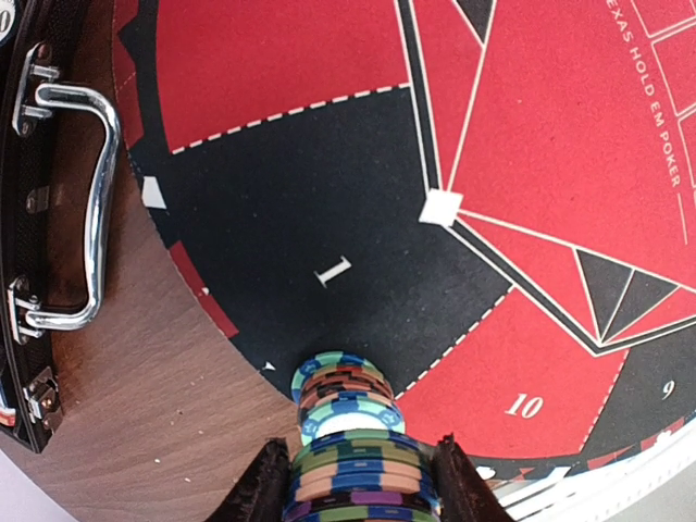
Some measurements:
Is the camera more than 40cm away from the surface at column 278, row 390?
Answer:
No.
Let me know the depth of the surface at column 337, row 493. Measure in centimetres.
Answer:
Roughly 6.8cm.
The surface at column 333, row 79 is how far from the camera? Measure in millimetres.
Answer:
Roughly 110mm.
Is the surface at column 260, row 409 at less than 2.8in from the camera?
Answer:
No.
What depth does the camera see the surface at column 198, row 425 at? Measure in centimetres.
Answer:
Roughly 16.7cm.
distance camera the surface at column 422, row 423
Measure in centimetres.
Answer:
Roughly 16.4cm.
